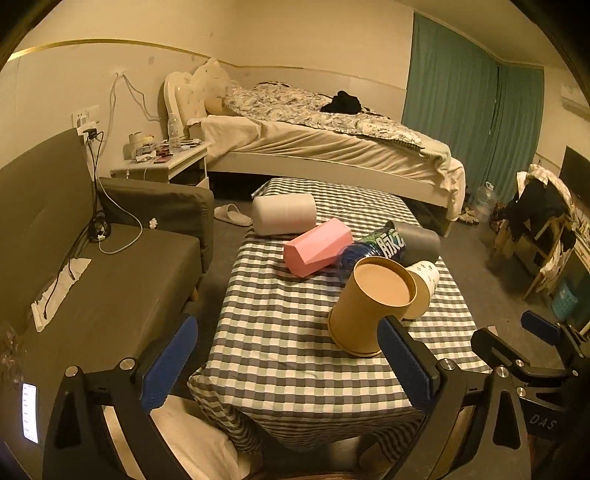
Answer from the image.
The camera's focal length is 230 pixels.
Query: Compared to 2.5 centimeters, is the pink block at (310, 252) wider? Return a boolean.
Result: True
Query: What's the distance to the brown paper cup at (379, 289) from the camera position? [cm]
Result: 21.4 centimeters.
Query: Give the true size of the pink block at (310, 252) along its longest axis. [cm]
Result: 10.8 centimeters.
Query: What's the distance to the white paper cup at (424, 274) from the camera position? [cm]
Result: 26.0 centimeters.
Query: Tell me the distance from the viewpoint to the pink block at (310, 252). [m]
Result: 0.305 meters.
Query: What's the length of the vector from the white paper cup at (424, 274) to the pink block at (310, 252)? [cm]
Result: 16.1 centimeters.
